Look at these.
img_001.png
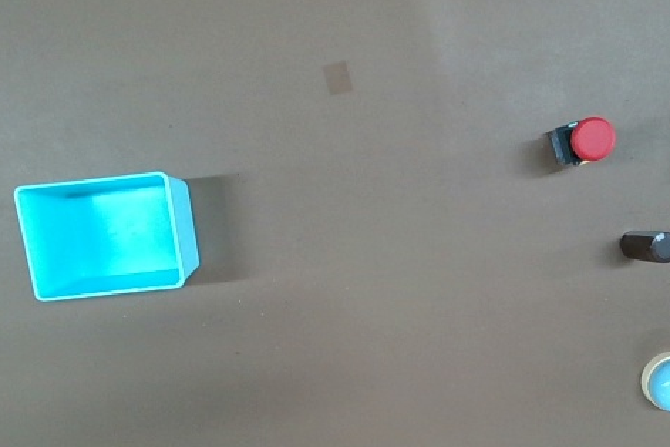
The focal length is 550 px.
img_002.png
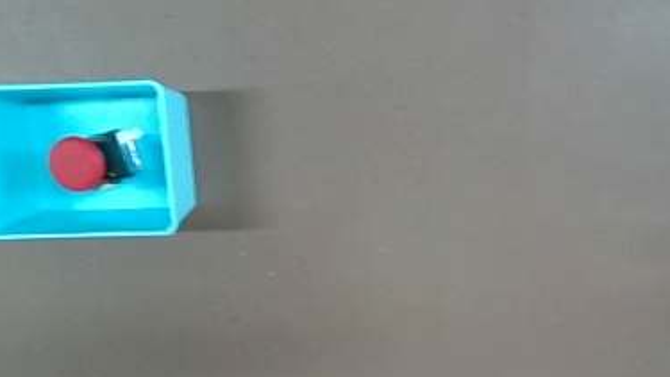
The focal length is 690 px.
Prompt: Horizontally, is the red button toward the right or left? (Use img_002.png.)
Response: left

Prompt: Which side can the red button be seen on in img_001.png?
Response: right

